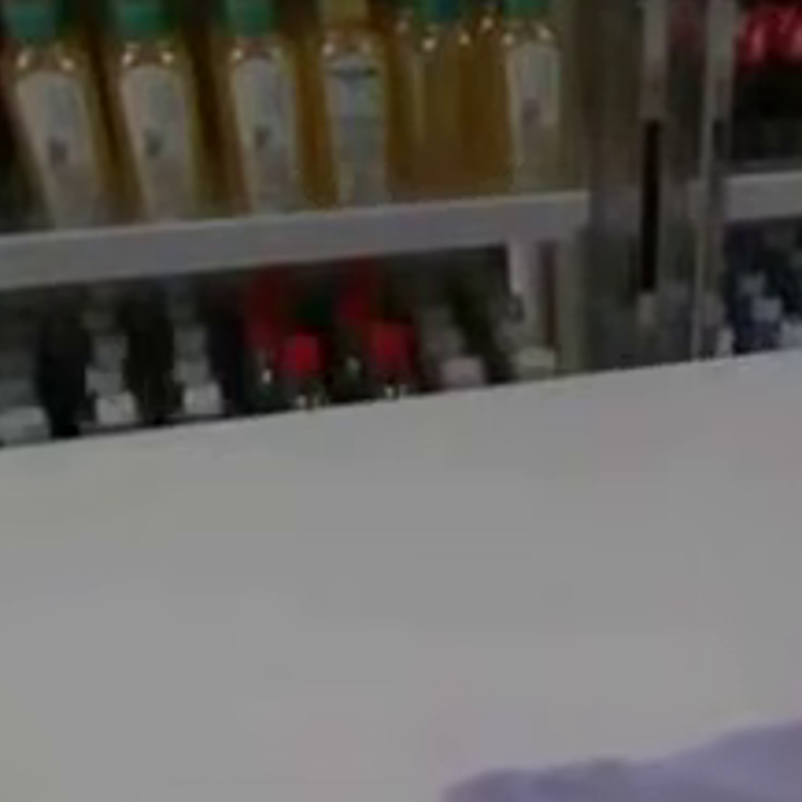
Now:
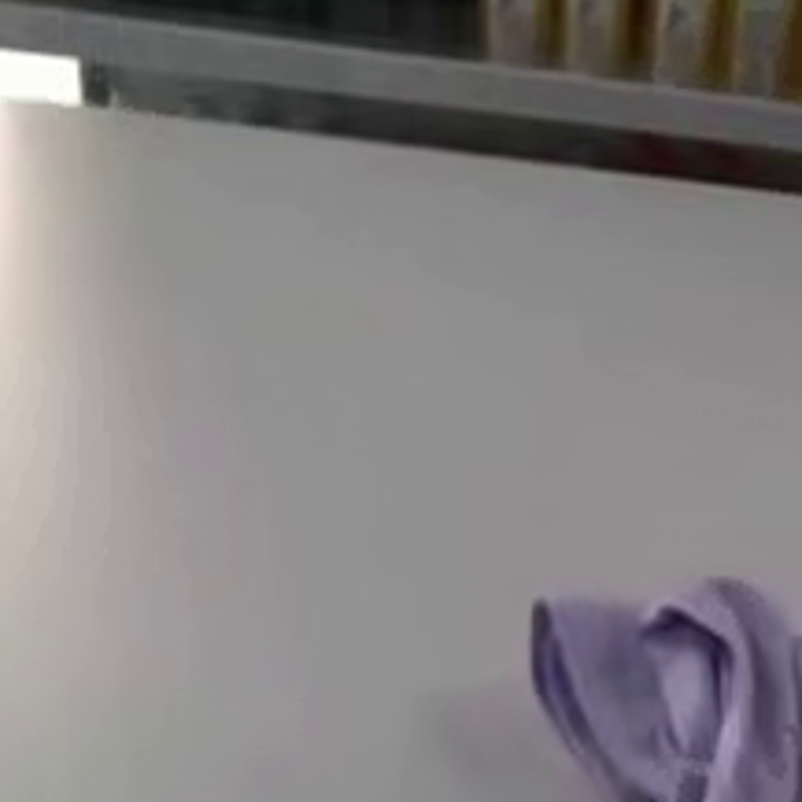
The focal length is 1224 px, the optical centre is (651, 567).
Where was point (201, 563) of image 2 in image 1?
out of view
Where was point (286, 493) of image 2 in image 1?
out of view
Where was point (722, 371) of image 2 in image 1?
[587, 693]
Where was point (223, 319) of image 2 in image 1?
out of view
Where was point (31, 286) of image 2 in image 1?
out of view
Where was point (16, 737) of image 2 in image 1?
out of view
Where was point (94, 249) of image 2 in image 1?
out of view
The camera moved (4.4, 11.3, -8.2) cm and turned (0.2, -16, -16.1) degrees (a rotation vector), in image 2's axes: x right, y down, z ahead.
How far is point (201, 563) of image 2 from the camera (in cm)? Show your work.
Same point in image 1: out of view, so can't triangulate
Depth by eye ≈ 30.5 cm
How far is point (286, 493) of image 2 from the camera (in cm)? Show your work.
Same point in image 1: out of view, so can't triangulate
Depth by eye ≈ 33.6 cm
